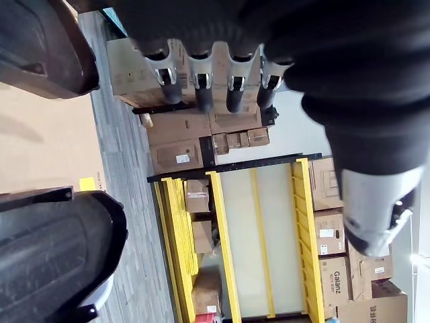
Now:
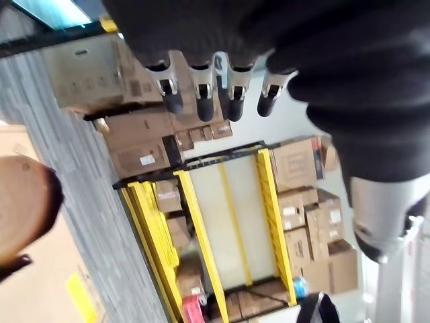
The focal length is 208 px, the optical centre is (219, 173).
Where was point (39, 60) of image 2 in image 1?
[104, 50]
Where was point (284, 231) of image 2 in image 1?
[319, 256]
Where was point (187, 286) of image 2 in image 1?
[203, 302]
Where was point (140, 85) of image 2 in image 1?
[187, 81]
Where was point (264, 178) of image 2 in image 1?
[300, 193]
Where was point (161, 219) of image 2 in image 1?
[187, 220]
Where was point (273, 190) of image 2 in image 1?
[310, 206]
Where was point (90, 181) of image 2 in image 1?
[127, 166]
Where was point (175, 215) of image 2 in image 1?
[201, 218]
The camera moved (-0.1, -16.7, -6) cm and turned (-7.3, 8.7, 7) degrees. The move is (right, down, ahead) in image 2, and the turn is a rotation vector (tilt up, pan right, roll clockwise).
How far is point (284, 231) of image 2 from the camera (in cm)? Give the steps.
Match in image 1: (319, 256)
Lens distortion: small
With the camera's turn undone = (319, 256) rotated by (7.3, -8.7, -7) degrees = (286, 213)
Shift in y = 213 − 231 = -18 px
Pixels from centre = 213 − 173 = 40 px
Depth = (focal length × move down − pixels from centre × move ahead) / shift = (208 × (-16.7) − 40 × (-6)) / (-18) = (-3473.6 − (-240)) / (-18) = -3233.6 / (-18) = 179.6 cm
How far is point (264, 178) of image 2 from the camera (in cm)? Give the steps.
Match in image 1: (300, 193)
Lens distortion: small
With the camera's turn undone = (300, 193) rotated by (7.3, -8.7, -7) degrees = (266, 158)
Shift in y = 158 − 178 = -20 px
Pixels from centre = 158 − 173 = -15 px
Depth = (focal length × move down − pixels from centre × move ahead) / shift = (208 × (-16.7) − (-15) × (-6)) / (-20) = (-3473.6 − 90) / (-20) = -3563.6 / (-20) = 178.2 cm
